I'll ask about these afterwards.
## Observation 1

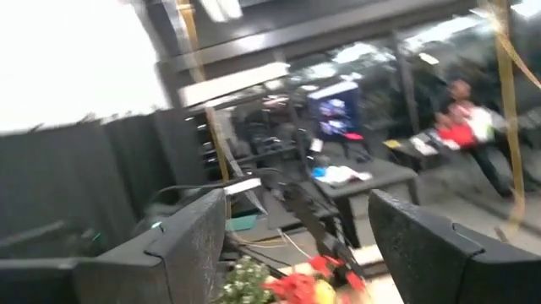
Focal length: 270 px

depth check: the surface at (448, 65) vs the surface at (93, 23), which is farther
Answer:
That would be the surface at (448, 65).
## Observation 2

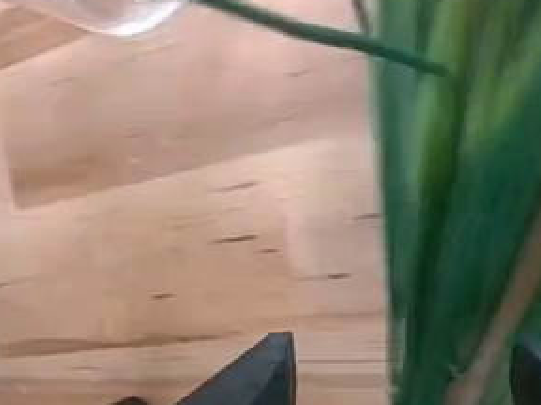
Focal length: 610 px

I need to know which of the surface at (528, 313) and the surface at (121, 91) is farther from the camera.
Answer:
The surface at (121, 91), it's more distant.
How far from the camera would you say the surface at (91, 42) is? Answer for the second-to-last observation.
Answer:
That's 281 cm.
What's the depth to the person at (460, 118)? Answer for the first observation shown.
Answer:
254 cm from the camera.
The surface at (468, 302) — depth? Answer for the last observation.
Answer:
13 cm.
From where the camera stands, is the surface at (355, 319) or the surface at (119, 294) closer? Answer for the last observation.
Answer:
Pretty sure it's the surface at (355, 319).
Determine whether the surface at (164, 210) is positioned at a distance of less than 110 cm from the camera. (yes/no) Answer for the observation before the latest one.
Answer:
yes
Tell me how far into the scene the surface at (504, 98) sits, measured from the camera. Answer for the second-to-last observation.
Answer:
I'd say 322 cm.
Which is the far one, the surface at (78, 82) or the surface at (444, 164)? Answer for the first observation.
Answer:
Probably the surface at (444, 164).
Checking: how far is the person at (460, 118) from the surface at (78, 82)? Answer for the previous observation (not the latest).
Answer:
It comes to 365 cm.
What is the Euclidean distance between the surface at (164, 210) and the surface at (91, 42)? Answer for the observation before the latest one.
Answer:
About 303 cm apart.
